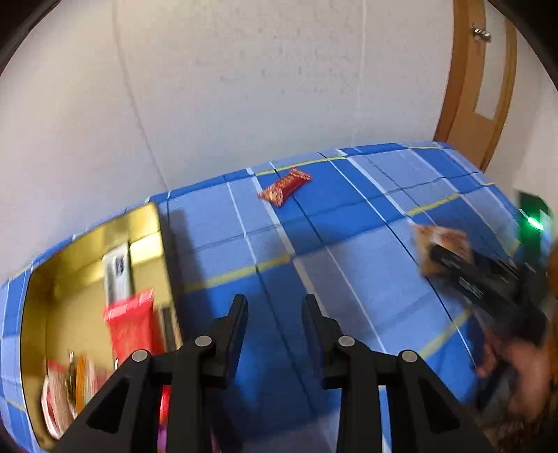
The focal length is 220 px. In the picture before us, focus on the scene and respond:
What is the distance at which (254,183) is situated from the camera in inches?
12.05

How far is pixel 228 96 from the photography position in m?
0.266

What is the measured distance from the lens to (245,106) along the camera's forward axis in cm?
28.8

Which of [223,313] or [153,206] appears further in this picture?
[153,206]

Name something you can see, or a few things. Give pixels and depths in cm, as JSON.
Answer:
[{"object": "red packet", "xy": [133, 324], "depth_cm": 14.7}, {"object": "small red candy wrapper", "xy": [285, 185], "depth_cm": 27.7}, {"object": "gold tin", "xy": [91, 244], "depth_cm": 21.2}]

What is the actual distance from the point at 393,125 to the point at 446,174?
0.598 feet

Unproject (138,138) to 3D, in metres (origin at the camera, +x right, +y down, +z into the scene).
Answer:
(-0.211, -0.162, 0.254)

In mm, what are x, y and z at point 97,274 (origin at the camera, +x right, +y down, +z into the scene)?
(-246, 43, 219)

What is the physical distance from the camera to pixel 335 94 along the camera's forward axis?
31.7 centimetres

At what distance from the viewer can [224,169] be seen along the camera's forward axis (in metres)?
0.362

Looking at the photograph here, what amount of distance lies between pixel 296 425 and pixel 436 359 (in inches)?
5.82

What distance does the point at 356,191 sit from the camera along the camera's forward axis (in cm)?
28.9

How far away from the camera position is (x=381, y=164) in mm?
333

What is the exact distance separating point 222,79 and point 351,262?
30.7 centimetres

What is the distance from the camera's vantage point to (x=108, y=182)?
27.5 centimetres

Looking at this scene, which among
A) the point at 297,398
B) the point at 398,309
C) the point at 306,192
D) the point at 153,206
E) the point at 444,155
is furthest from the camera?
the point at 444,155

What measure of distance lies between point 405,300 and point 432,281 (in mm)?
49

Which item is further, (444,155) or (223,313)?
(444,155)
